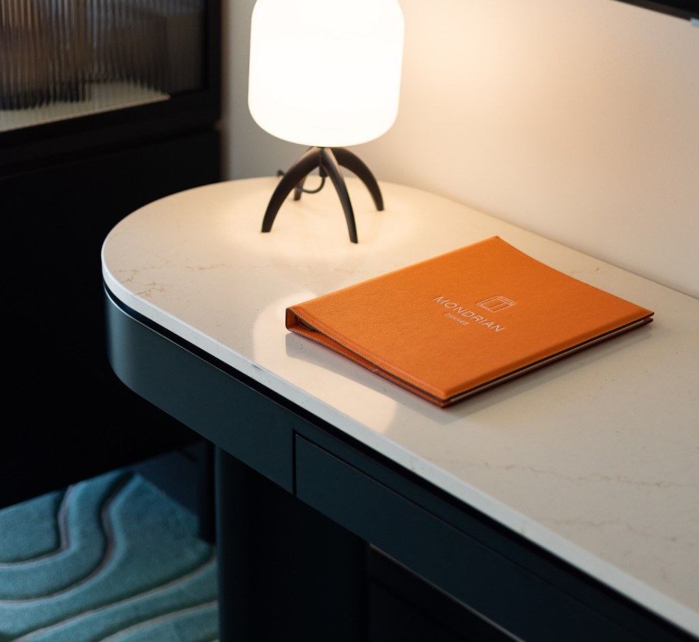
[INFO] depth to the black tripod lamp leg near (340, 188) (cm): 174
